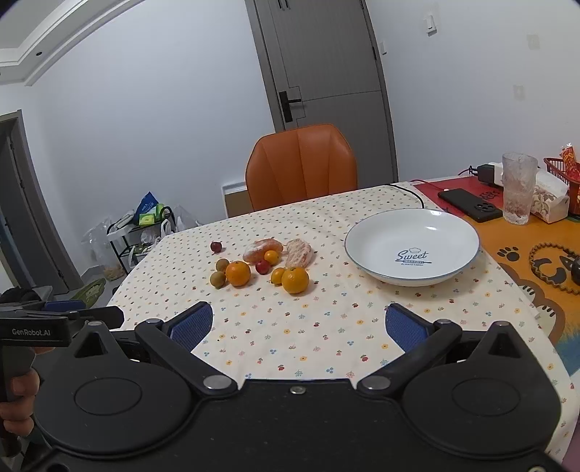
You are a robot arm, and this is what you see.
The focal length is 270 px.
the spot at pixel <383, 300> observed depth: 0.327 metres
farther from viewpoint the spot at pixel <78, 162> vs the spot at pixel <334, 217>: The spot at pixel <78, 162>
camera depth of the spot at pixel <463, 365>: 0.056 metres
the spot at pixel <104, 166> depth: 1.901 metres
range to the spot at pixel <298, 261>: 0.432 metres
the spot at pixel <338, 327> camera depth: 0.309 metres
the spot at pixel <338, 327> to the spot at pixel <334, 217> straight line: 0.317 metres
